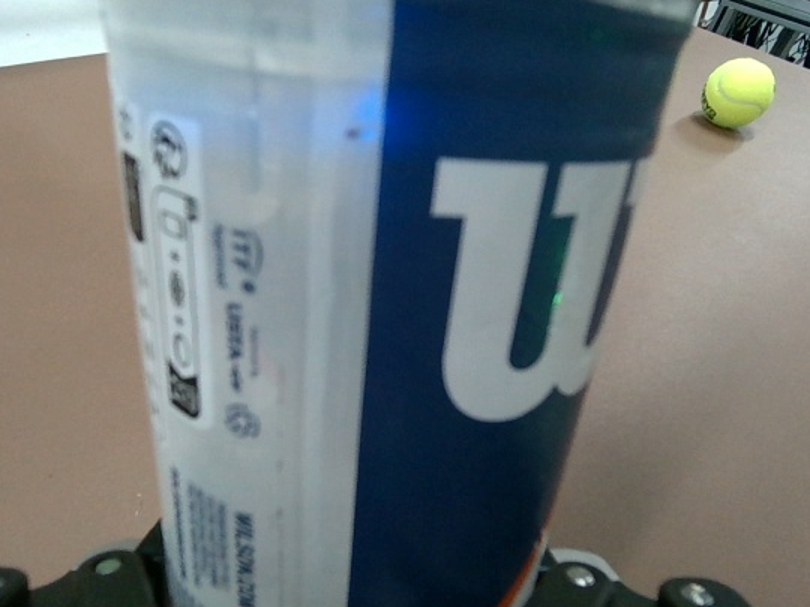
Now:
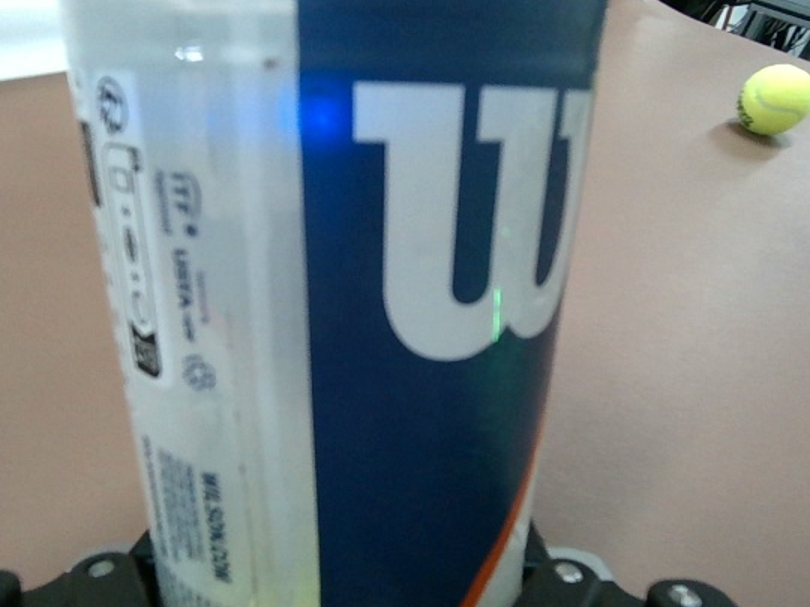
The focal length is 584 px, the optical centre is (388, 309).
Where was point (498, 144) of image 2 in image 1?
moved
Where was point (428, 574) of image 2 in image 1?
moved
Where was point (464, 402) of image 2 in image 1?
moved
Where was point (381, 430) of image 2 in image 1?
moved
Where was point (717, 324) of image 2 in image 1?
[674, 313]
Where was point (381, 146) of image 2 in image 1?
moved
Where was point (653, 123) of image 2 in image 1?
hidden
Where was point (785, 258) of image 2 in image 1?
[743, 248]
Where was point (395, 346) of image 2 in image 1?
moved
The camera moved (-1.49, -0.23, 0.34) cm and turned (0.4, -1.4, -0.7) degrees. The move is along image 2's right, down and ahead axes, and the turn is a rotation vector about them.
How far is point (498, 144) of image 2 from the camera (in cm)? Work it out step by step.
Match in image 1: it moved, so can't triangulate
Estimated depth ≈ 7.2 cm
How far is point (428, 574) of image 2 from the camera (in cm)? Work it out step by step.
Match in image 1: it moved, so can't triangulate
Estimated depth ≈ 9.4 cm
